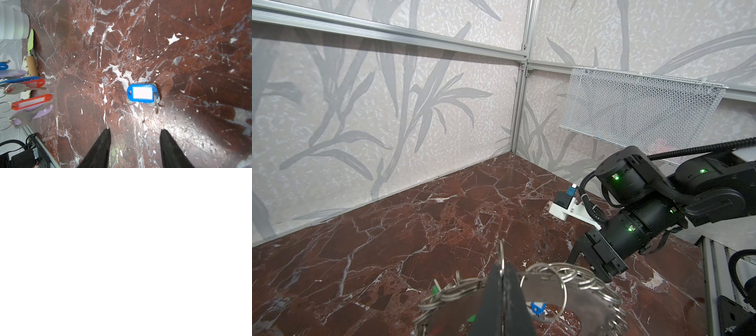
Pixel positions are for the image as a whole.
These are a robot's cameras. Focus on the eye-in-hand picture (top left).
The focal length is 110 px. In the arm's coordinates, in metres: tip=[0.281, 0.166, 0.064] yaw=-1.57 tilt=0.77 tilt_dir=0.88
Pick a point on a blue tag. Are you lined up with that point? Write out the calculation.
Blue tag: pixel (142, 93)
Spot straight below the gripper: (159, 112)
Gap right in the image ≈ -0.022 m
Gap up in the image ≈ 0.021 m
Image right, in the arm's axes = (cos(yaw), sin(yaw)) = (cos(-1.57), sin(-1.57)) = (0.001, -1.000)
Image up, in the arm's axes = (-sin(yaw), cos(yaw)) = (1.000, 0.001)
Move = gap right × image right + gap up × image up = -0.022 × (0.001, -1.000) + 0.021 × (1.000, 0.001) = (0.021, 0.022) m
Target = tip + move = (0.281, 0.166) + (0.021, 0.022) = (0.302, 0.188) m
Length of the move = √(0.021² + 0.022²) = 0.030 m
Lined up (within 0.02 m)? 0.030 ≥ 0.02, so no
